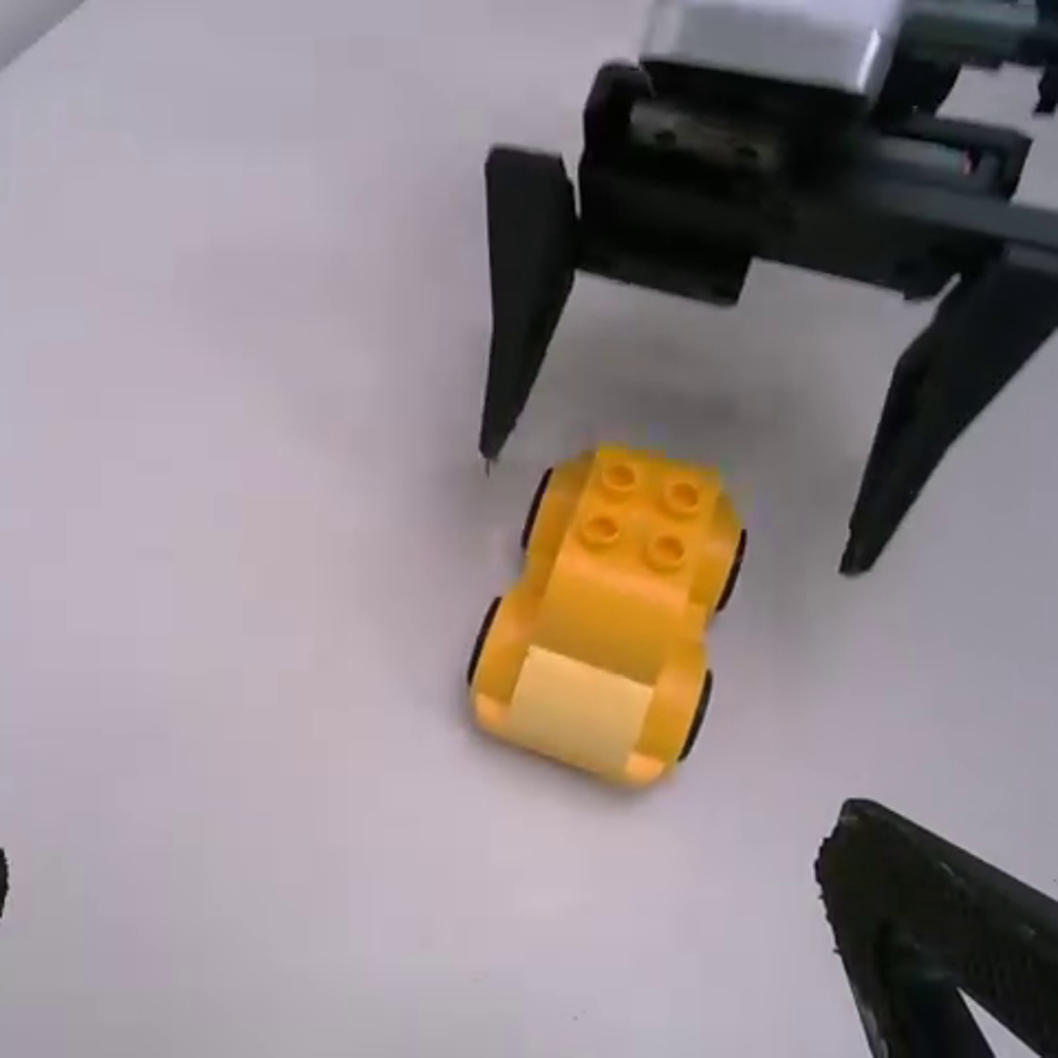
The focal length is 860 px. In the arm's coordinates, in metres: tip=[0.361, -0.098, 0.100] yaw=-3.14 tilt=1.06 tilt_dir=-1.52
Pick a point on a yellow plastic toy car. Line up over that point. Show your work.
Yellow plastic toy car: at (587, 673)
Where the gripper would land: (456, 995)
Error right in the image ≈ 0.036 m
Error up in the image ≈ 0.066 m
Image right, in the arm's axes = (cos(yaw), sin(yaw)) = (cos(-3.14), sin(-3.14)) = (-1.000, -0.002)
Image up, in the arm's axes = (-sin(yaw), cos(yaw)) = (0.002, -1.000)
Move = error right · image right + error up · image up = 0.036 · (-1.000, -0.002) + 0.066 · (0.002, -1.000) = (-0.036, -0.066) m
New position = tip + move = (0.361, -0.098) + (-0.036, -0.066) = (0.325, -0.164) m
Length of the move = √((-0.036)² + (-0.066)²) = 0.075 m
Lined up already (within 0.02 m)? 0.075 ≥ 0.02, so no
